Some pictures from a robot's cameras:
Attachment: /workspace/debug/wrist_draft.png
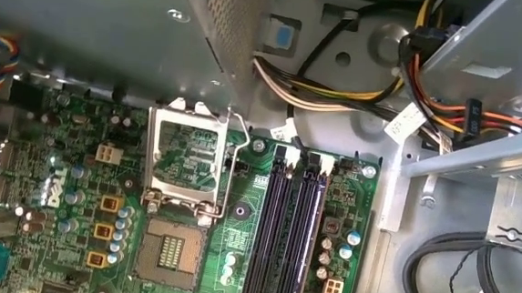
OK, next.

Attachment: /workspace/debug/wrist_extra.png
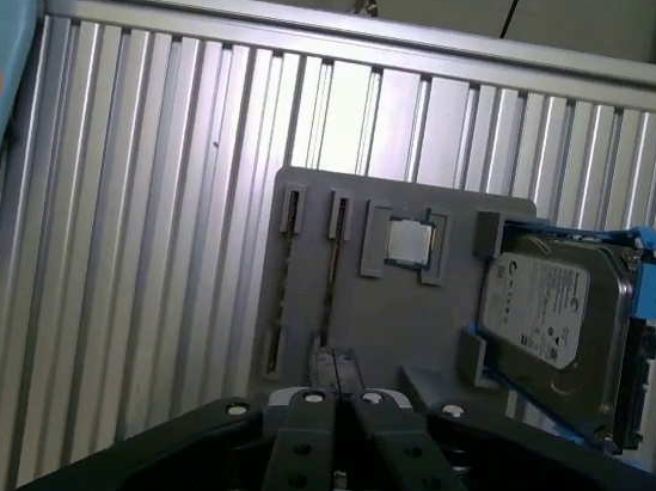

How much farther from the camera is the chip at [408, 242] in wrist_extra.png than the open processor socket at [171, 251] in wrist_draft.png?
12.6 centimetres.

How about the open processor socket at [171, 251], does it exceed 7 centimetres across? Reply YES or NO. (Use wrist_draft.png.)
NO.

